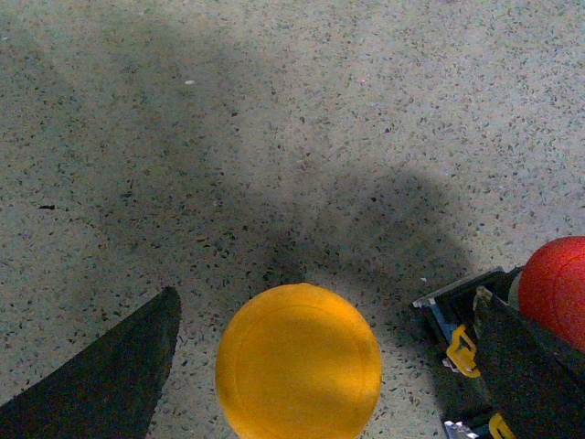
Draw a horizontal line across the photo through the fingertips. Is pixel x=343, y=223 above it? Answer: Yes.
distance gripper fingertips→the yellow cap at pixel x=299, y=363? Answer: 1 in.
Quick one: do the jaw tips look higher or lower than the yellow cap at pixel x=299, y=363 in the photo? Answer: Higher.
